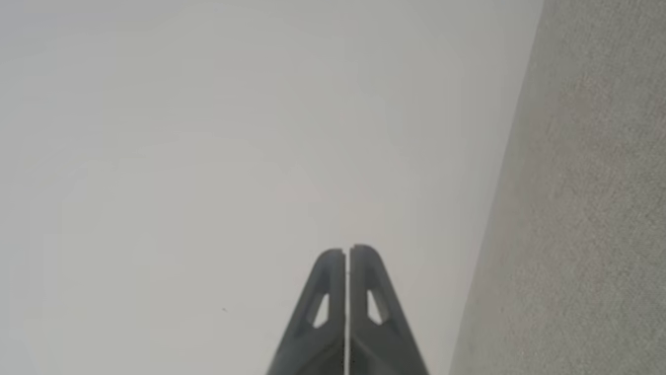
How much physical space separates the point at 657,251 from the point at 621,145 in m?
0.057

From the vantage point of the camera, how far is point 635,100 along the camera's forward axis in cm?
22.7

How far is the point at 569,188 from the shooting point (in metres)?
0.298

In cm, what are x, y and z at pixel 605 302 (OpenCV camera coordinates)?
(14.2, 6.0, 25.2)

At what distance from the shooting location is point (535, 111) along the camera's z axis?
36.7 centimetres

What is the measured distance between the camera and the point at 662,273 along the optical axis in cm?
20.6

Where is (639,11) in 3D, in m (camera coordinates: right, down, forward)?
(0.146, -0.084, 0.225)

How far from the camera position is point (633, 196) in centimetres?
22.8

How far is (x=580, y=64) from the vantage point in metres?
0.289

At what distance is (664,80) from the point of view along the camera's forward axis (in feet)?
0.672

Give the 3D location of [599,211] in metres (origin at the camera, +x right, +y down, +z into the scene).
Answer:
(0.145, 0.013, 0.261)

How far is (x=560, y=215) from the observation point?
313mm

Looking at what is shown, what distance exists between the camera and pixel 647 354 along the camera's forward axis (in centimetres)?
21.6
